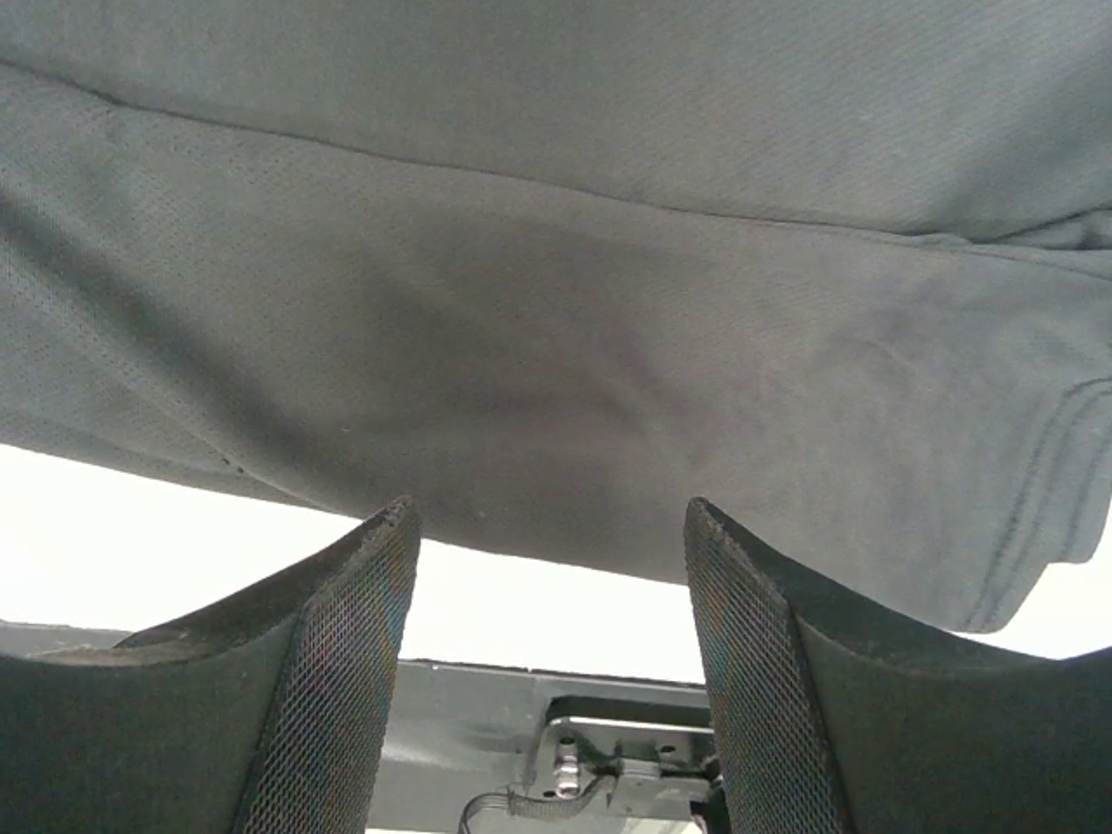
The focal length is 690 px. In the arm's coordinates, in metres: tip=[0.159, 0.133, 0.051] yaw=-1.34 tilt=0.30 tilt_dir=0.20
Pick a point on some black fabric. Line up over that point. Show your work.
Black fabric: pixel (341, 256)
Where the gripper would land: (550, 415)
Gap right in the picture ≈ -0.048 m
Gap up in the picture ≈ 0.045 m
Picture right, in the arm's axes = (cos(yaw), sin(yaw)) = (cos(-1.34), sin(-1.34)) = (0.229, -0.973)
Picture up, in the arm's axes = (-sin(yaw), cos(yaw)) = (0.973, 0.229)
Move = gap right * picture right + gap up * picture up = -0.048 * (0.229, -0.973) + 0.045 * (0.973, 0.229) = (0.033, 0.057) m
Goal = tip + move = (0.159, 0.133) + (0.033, 0.057) = (0.192, 0.190) m
Distance to move = sqrt(0.033^2 + 0.057^2) = 0.066 m
Lined up already (within 0.02 m)? 0.066 >= 0.02, so no
